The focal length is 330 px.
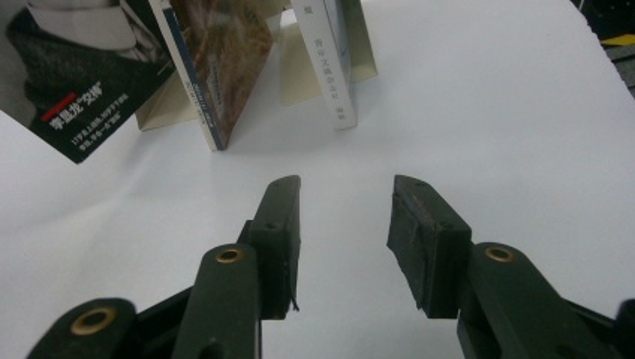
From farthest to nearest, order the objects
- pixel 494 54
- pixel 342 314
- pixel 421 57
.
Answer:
pixel 421 57 → pixel 494 54 → pixel 342 314

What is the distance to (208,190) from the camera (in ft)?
0.814

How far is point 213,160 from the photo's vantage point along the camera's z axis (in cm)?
26.8

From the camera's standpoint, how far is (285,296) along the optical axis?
0.076 m

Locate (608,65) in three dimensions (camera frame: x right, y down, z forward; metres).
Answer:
(0.174, -0.069, 0.193)

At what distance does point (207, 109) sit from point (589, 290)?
0.240m

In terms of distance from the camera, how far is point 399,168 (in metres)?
0.200

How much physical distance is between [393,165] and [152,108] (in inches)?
11.31

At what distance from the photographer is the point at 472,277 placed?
0.066 m

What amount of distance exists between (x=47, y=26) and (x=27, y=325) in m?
0.213

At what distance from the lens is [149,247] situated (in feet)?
0.767

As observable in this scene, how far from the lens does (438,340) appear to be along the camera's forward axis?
140mm

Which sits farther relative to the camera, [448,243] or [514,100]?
[514,100]

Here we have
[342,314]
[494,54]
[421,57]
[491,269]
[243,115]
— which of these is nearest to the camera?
[491,269]

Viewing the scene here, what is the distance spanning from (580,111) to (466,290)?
17.2 centimetres

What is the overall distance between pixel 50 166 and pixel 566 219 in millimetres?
472

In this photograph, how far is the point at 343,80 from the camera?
0.673ft

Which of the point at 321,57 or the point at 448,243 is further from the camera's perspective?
the point at 321,57

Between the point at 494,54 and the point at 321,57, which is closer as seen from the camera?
the point at 321,57

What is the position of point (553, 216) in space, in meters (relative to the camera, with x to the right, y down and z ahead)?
(0.112, 0.017, 0.154)

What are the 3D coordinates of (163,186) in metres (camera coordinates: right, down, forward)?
(-0.128, 0.005, 0.271)

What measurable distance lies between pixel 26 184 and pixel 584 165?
19.65 inches

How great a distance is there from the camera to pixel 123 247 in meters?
0.243
